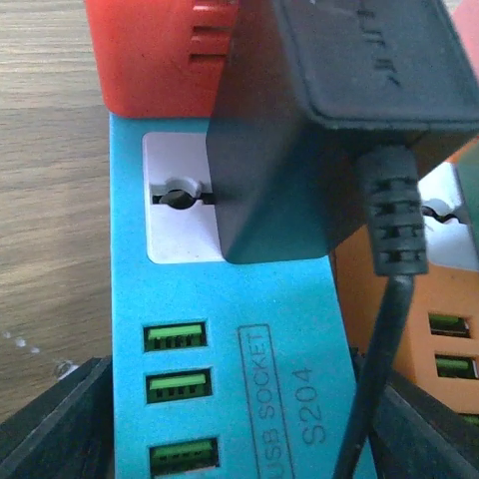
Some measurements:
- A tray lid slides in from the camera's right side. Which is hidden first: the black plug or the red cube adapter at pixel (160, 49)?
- the black plug
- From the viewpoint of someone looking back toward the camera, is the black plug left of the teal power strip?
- yes
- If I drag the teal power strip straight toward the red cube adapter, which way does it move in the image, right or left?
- left
